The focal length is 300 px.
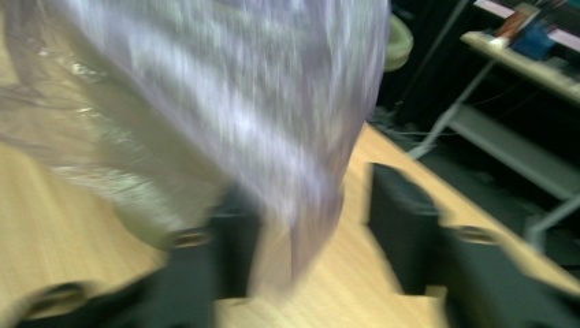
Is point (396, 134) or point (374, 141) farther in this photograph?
point (396, 134)

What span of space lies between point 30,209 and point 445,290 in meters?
0.28

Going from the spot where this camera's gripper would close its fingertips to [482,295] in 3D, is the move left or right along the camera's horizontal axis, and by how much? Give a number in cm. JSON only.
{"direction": "right", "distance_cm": 2.4}

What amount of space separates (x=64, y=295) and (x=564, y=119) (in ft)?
6.89

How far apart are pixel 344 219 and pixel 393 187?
0.26 m

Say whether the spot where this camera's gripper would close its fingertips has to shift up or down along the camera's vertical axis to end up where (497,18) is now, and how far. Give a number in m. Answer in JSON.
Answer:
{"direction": "up", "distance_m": 0.743}

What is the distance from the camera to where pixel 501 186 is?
1.89 meters

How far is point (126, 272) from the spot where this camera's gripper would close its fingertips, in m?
0.18

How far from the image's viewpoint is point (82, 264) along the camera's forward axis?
8.37 inches

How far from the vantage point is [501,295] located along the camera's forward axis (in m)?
0.05

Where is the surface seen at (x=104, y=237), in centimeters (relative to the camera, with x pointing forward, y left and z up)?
(23.2, 14.5, -5.8)

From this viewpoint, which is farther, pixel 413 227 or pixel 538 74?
pixel 538 74

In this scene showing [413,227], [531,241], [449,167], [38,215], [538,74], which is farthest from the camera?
[449,167]

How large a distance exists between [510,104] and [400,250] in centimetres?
203.7

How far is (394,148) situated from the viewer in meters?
0.50

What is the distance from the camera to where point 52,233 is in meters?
0.22

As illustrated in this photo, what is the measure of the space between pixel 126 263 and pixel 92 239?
33 mm

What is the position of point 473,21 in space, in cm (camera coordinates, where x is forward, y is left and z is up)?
(166.6, -104.2, 80.7)

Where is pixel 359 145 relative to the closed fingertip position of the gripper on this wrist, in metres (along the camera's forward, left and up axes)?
(0.350, -0.099, 0.035)

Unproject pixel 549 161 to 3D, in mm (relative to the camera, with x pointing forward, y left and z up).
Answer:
(1578, -1389, 11)

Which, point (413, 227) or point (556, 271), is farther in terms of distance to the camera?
point (556, 271)

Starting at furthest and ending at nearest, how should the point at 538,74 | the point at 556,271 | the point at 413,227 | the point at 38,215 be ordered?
the point at 538,74, the point at 556,271, the point at 38,215, the point at 413,227

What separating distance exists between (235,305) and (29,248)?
0.500 feet

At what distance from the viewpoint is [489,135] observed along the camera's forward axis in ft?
5.55

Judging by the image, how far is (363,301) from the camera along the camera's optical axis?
0.875ft

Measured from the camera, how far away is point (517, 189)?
184.4cm

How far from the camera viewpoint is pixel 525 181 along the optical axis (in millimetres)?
1801
